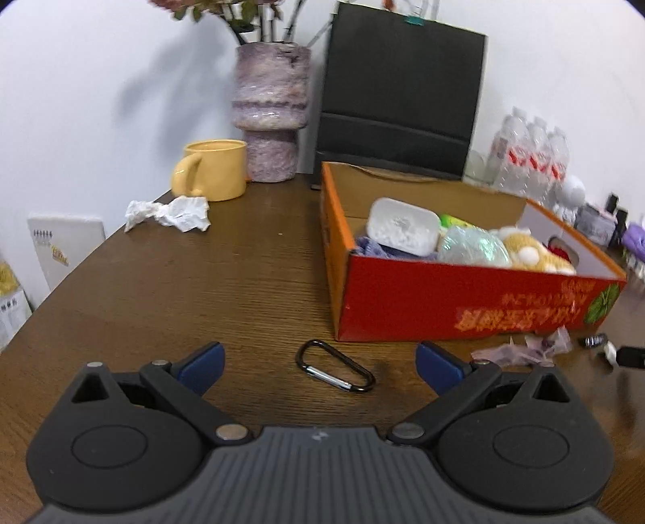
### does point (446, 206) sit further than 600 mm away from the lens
No.

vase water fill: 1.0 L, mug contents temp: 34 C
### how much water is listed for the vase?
The vase water fill is listed as 1.0 L.

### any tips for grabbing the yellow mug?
Keep it upright, grip the handle or body

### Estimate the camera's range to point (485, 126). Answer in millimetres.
Point (485, 126) sits about 504 mm away.

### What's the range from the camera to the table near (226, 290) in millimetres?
Approximately 240 mm.

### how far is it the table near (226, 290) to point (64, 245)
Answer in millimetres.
Somewhere around 855 mm.

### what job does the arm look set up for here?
Probably picking up the carabiner

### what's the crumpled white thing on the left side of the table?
It looks like a crumpled tissue.

